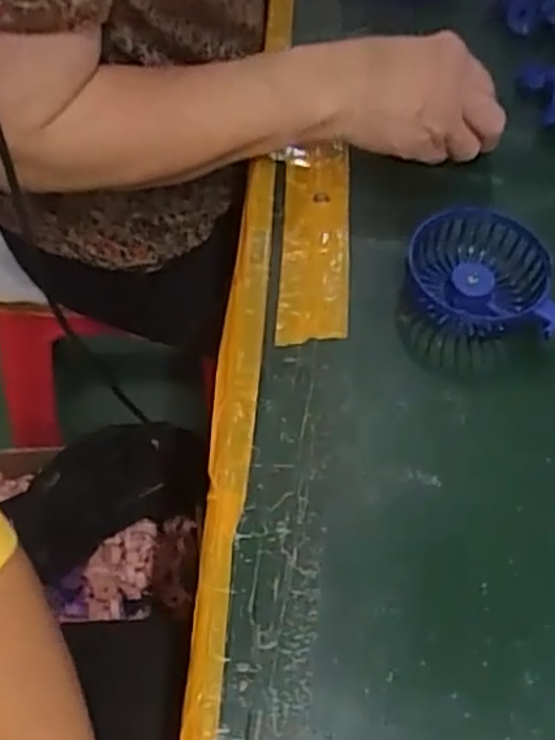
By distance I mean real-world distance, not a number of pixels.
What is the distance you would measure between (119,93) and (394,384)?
241 mm

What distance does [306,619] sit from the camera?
37.5 cm

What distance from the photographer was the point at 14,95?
45.3cm

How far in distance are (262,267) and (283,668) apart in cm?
25.7

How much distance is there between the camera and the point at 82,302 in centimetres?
71.5

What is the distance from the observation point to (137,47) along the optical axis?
549 millimetres

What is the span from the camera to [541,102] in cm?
60.3

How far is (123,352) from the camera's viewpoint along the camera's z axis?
3.951 ft

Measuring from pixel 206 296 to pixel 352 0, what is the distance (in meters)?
0.28

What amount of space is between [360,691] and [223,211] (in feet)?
1.46

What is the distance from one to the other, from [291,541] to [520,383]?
0.595 ft

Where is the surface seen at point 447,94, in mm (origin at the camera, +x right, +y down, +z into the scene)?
(108, -170, 510)

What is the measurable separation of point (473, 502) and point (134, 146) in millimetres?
299

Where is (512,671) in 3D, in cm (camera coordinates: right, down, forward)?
(11.9, 15.4, 36.4)

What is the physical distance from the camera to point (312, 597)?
15.06 inches

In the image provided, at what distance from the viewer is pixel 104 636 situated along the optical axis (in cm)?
52.8

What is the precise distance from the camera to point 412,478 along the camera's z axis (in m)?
0.43

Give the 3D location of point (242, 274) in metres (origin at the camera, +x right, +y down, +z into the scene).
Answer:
(-0.022, -0.058, 0.499)
